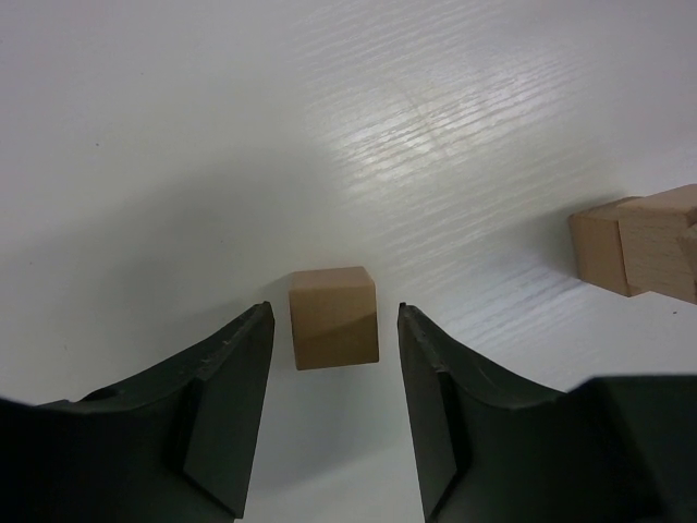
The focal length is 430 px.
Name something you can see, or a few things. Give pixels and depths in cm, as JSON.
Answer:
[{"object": "single wood block", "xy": [334, 318], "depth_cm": 14.3}]

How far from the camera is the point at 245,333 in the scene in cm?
11.4

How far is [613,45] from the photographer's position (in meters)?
0.17

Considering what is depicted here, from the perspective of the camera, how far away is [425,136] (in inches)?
6.59

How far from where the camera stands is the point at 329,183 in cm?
16.7

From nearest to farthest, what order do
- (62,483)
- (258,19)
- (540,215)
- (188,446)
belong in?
(62,483) → (188,446) → (258,19) → (540,215)

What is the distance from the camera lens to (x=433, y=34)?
162mm

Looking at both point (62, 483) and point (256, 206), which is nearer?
point (62, 483)

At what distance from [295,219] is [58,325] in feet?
0.34

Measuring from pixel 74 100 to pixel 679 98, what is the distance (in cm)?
23.7

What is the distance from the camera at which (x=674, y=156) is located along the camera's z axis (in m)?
0.18

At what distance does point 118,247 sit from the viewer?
163 millimetres

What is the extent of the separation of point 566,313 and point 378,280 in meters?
0.09

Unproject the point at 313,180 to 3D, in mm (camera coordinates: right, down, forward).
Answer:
(-15, -32, 166)

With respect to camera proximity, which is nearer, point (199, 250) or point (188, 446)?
point (188, 446)

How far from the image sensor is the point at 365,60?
16.1cm

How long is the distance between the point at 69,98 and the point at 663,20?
23.0cm

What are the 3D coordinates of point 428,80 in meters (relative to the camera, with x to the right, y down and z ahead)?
(0.029, -0.070, 0.164)
